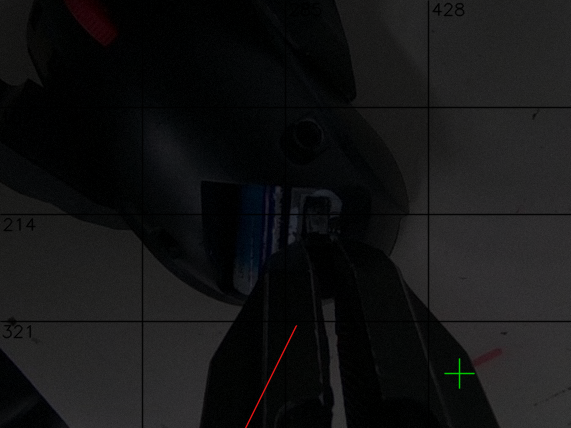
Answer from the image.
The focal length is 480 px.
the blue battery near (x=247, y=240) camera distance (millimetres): 117
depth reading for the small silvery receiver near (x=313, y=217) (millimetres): 110
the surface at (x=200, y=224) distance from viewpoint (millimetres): 109
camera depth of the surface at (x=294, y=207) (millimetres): 110
